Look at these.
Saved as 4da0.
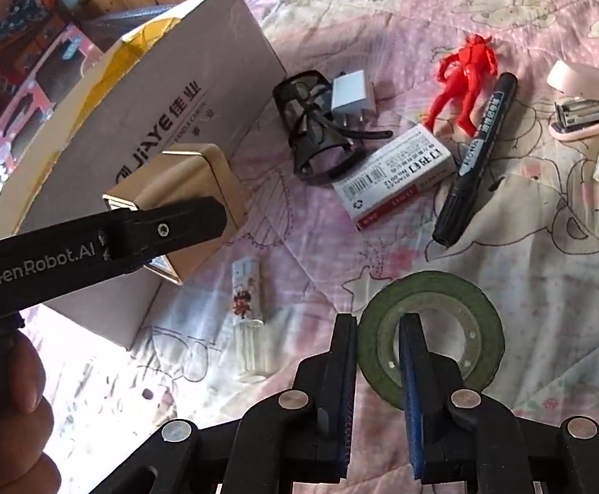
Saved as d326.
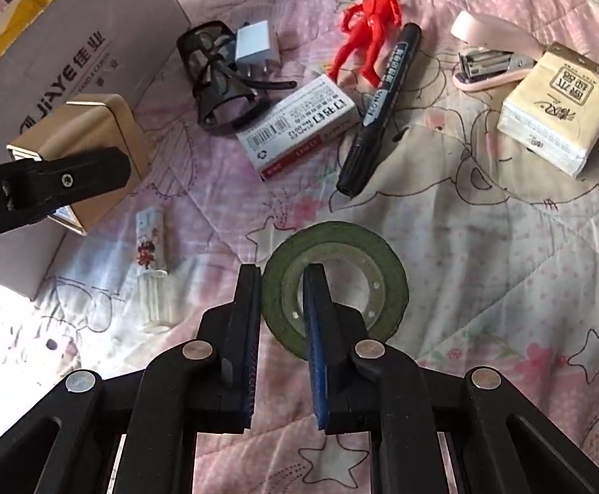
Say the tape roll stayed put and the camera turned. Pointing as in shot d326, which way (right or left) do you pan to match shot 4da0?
left
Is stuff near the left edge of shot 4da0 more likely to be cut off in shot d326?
yes
